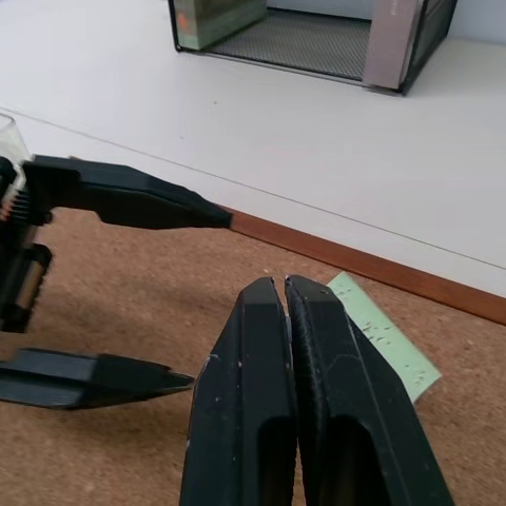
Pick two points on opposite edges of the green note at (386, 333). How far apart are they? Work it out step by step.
True size ≈ 7.8 cm
Opposite edges: (342, 272), (427, 389)
Size in the image = √((427 - 342)² + (389 - 272)²) = 145 px
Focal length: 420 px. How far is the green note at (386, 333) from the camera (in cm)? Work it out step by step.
Distance = focal length · true size / size in the image = 420 · 7.8 / 145 = 22.6 cm
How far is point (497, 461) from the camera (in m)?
0.17
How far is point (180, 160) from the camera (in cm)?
36.0
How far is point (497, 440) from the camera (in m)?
0.17
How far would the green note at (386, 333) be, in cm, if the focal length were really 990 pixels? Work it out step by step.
Distance = focal length · true size / size in the image = 990 · 7.8 / 145 = 53.3 cm
